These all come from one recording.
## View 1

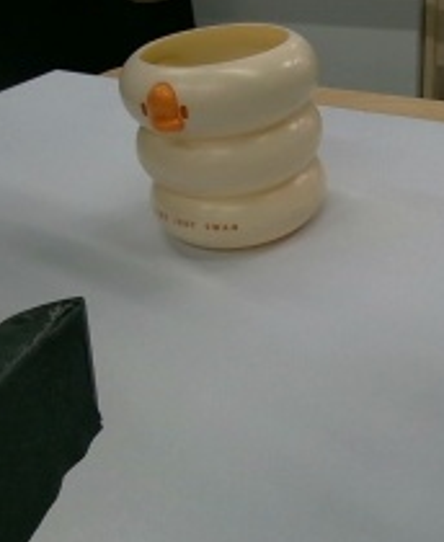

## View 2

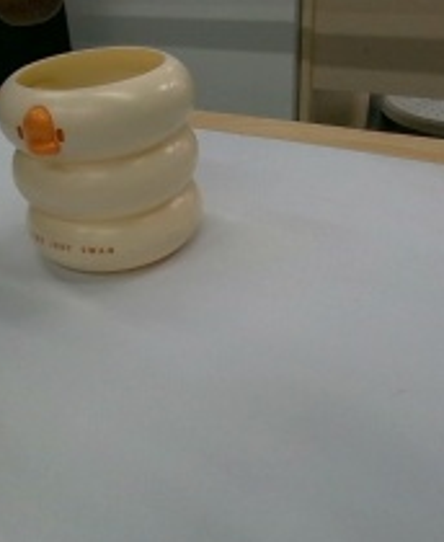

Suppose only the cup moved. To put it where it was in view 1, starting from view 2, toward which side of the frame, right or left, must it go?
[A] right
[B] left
[A]

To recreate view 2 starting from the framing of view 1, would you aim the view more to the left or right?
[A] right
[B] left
[A]

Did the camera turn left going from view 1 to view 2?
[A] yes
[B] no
[B]

